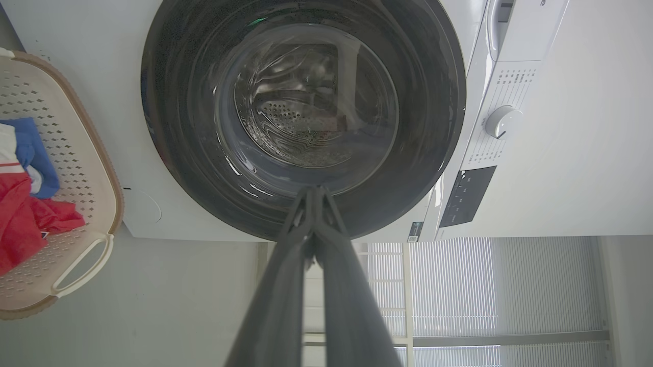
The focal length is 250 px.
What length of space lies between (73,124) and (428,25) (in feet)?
1.749

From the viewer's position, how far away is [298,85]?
1.421ft

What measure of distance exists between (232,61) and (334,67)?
16.0cm

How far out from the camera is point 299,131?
0.480 meters

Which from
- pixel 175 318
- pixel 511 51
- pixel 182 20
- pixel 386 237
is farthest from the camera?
pixel 175 318

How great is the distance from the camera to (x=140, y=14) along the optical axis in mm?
342

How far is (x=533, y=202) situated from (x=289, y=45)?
0.646 metres

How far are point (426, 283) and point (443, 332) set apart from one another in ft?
1.069

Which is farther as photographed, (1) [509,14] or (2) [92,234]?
(2) [92,234]

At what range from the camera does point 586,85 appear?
42.3cm

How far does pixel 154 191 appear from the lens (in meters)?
0.526

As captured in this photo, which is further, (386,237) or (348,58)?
(386,237)

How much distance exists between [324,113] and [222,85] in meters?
0.176

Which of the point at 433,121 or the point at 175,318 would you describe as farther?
the point at 175,318

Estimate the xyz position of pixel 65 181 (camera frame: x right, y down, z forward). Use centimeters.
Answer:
(-44.1, 0.8, 41.1)

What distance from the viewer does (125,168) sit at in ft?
1.619

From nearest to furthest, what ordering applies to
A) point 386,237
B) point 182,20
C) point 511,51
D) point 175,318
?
point 182,20 < point 511,51 < point 386,237 < point 175,318

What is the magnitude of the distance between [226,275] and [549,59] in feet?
4.608

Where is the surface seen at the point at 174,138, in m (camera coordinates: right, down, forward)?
(-0.243, -0.062, 0.407)

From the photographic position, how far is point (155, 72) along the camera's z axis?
1.160 feet

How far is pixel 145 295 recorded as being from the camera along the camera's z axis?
0.701 m

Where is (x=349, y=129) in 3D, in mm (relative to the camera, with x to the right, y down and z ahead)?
(46, -87, 463)

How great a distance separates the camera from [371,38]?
359 millimetres
